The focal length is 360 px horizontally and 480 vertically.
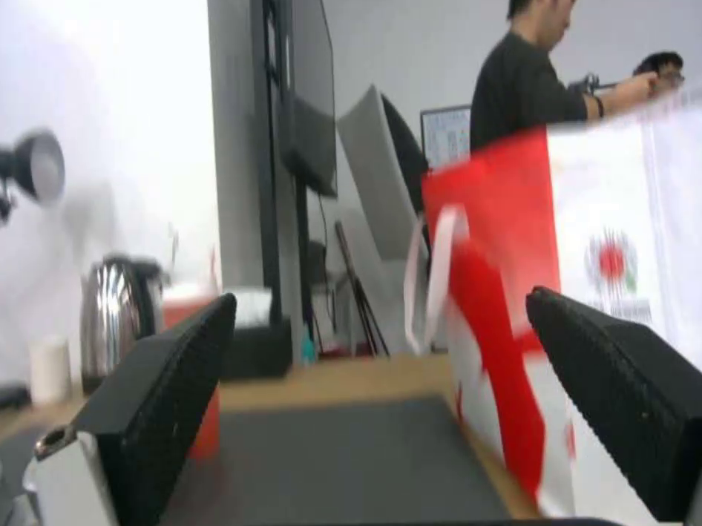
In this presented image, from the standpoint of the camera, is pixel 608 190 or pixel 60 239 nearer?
pixel 608 190

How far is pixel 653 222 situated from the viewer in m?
0.319

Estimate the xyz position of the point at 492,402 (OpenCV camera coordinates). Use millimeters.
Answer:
(154, 114, 389)

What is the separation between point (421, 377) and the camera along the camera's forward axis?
76.3 centimetres

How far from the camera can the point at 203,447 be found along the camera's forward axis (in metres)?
0.515

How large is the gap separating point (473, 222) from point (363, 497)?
260 mm

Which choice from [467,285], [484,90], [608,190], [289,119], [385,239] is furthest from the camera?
[385,239]

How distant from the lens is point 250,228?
1.121 metres

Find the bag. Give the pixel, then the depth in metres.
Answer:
(513,293), 0.347 metres

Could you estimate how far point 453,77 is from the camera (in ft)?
10.322

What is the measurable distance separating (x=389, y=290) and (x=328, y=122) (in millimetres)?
2197

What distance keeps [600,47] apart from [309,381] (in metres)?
3.443

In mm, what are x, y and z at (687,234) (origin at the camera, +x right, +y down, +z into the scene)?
(300, -19, 317)

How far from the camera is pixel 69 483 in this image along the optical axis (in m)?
0.061

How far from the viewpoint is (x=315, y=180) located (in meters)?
1.220

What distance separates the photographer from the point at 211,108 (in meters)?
0.918

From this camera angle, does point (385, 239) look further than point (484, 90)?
Yes

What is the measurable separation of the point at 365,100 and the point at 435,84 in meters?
1.643
